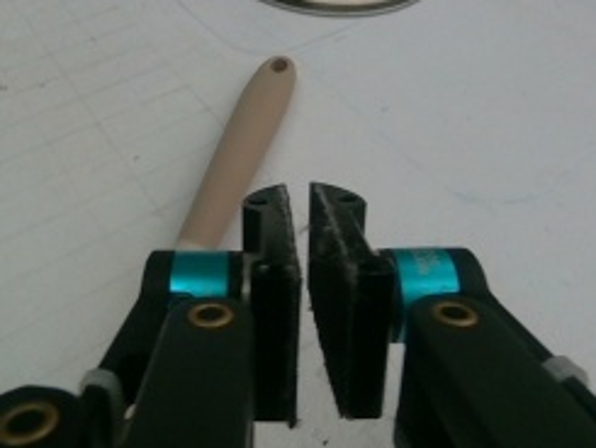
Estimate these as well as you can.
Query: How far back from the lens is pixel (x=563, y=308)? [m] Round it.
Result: Looks like 0.20m.
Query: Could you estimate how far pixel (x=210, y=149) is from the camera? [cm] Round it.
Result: Looks like 23cm.
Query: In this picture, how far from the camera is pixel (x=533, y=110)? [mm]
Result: It's about 268mm away.
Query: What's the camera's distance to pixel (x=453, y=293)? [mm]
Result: Estimated at 80mm.
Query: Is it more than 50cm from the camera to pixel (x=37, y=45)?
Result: no
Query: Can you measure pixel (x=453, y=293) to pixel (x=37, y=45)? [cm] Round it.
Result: It's about 26cm.
